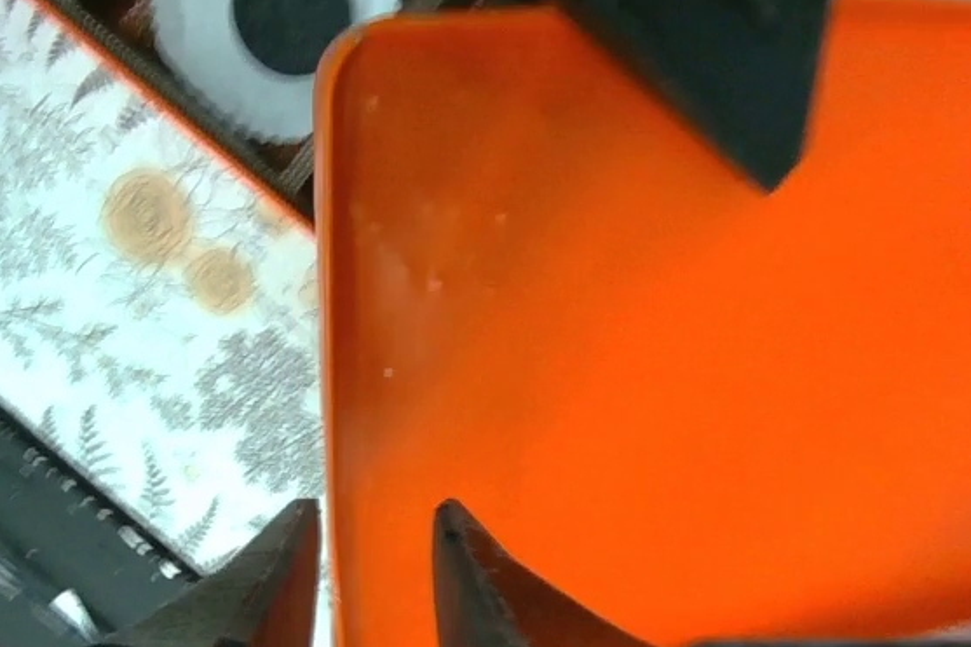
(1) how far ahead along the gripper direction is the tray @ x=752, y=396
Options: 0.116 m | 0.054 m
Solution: 0.054 m
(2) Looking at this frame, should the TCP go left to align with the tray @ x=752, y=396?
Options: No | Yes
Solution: No
